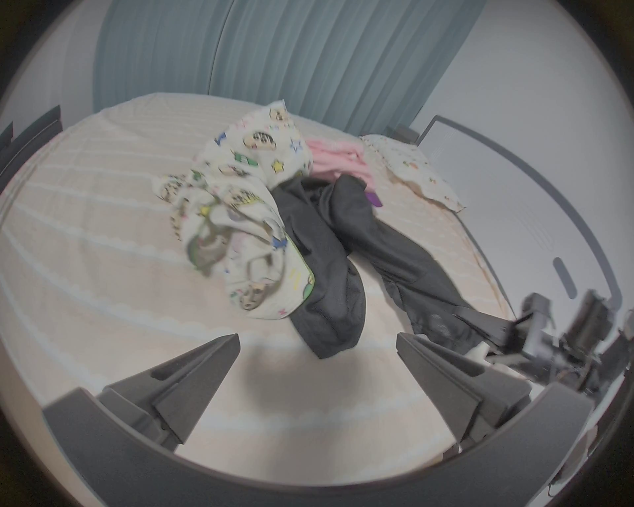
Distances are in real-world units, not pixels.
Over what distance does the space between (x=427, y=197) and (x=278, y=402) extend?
0.852 metres

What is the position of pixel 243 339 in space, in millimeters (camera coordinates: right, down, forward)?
(-71, 85, 151)

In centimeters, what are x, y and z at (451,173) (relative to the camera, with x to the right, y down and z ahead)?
(75.7, -45.0, 75.1)

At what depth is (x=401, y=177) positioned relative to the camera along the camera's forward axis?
61.0cm

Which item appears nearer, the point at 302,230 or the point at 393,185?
the point at 302,230

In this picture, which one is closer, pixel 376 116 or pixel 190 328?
pixel 190 328

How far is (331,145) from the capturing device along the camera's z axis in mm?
304

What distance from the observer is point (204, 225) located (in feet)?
0.527

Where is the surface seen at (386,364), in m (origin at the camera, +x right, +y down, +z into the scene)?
(0.088, 0.139, 0.182)

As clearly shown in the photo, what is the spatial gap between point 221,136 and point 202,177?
10.8cm

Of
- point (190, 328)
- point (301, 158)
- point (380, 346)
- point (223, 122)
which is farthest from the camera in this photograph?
point (223, 122)

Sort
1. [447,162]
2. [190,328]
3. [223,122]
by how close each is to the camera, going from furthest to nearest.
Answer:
[447,162] > [223,122] > [190,328]

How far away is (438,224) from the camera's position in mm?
559

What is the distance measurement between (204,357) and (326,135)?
37.44 inches

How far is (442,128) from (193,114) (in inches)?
54.18

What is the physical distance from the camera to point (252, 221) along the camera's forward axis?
0.161 metres

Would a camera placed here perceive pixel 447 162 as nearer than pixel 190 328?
No

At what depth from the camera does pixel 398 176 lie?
61.0 centimetres

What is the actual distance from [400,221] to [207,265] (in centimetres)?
44.3

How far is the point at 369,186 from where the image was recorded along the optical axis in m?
0.333

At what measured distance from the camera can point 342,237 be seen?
24.4 centimetres

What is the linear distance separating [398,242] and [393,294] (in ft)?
0.256

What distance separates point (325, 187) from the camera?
11.14 inches
